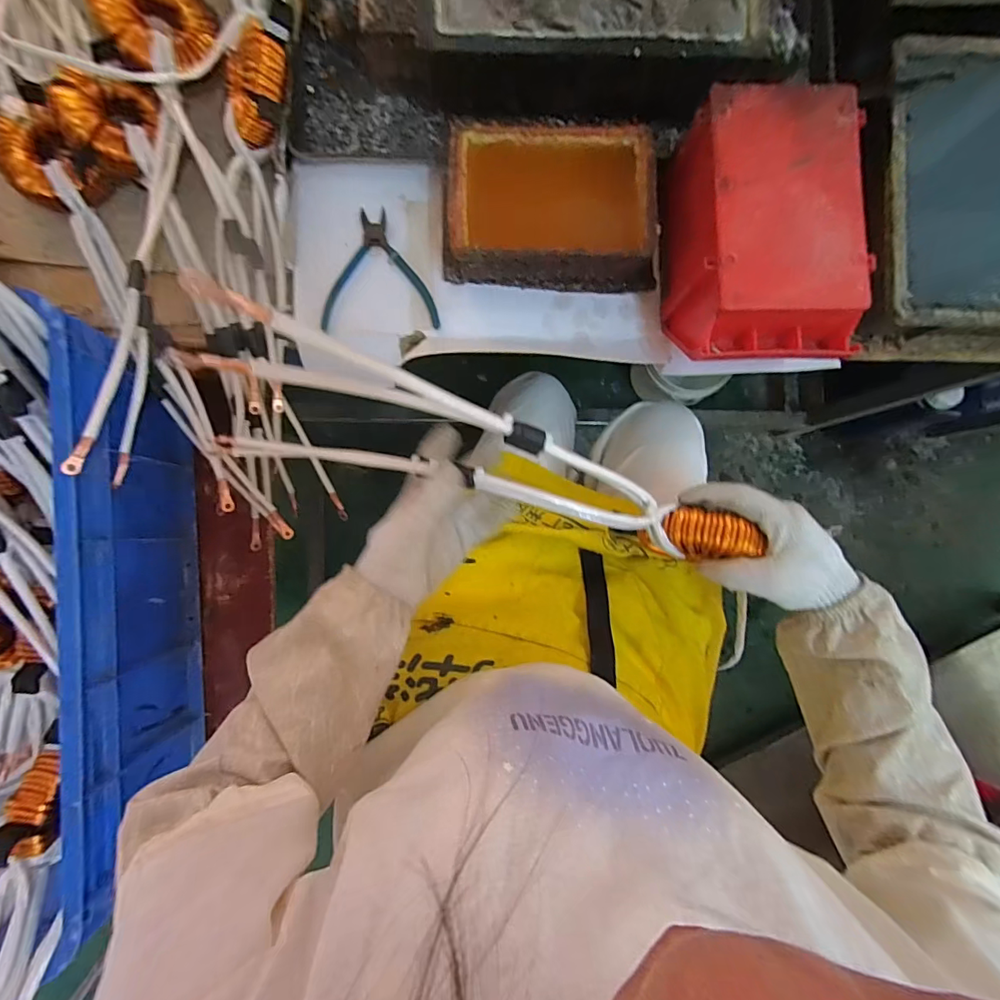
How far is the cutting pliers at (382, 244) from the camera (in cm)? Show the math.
Edges: (361, 208), (439, 328)
True span across the view ~ 15.7 cm
Apparent span = sqrt((439 - 361)**2 + (328 - 208)**2) = 143 px
Focal length ~ 470 px
Depth = focal length * true span / apparent span = 470 * 15.7 / 143 = 51.6 cm
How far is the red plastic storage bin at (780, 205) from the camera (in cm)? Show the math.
Edges: (767, 85), (767, 358)
True span across the view ~ 26.7 cm
Apparent span = 358 - 85 = 273 px
Depth = focal length * true span / apparent span = 470 * 26.7 / 273 = 46.0 cm
